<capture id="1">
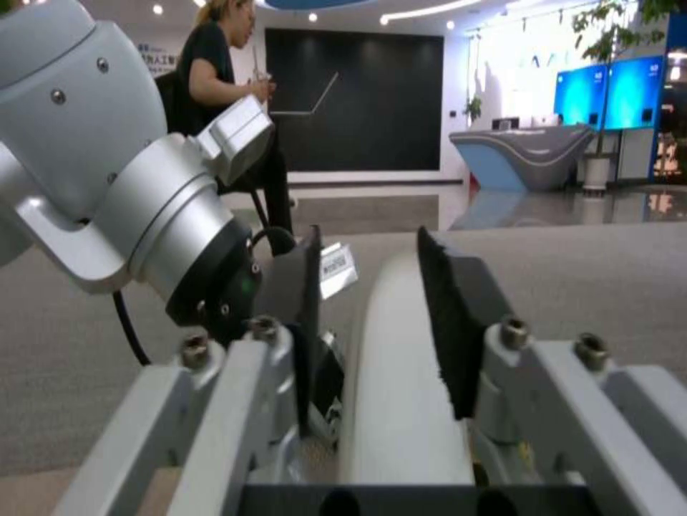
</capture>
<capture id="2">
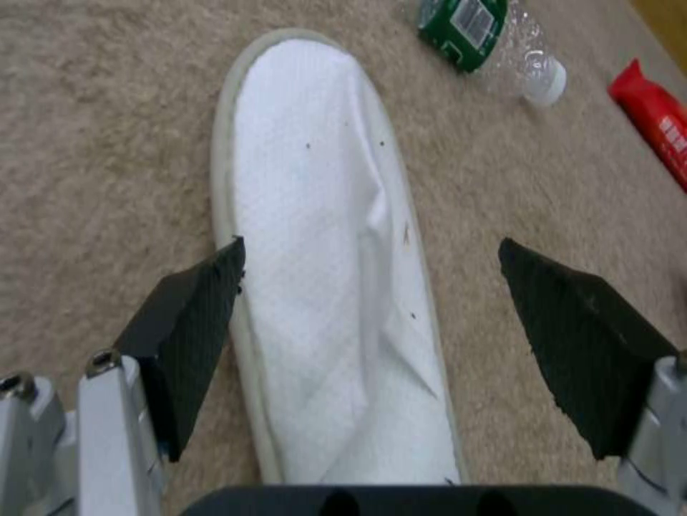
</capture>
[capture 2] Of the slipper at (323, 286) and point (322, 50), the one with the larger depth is point (322, 50).
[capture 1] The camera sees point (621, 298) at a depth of 1.62 m.
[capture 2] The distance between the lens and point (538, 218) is 0.27 m.
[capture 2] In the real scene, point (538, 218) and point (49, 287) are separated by 0.30 m, point to point.
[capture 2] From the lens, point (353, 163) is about 0.16 m away.
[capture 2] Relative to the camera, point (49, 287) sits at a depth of 0.12 m.
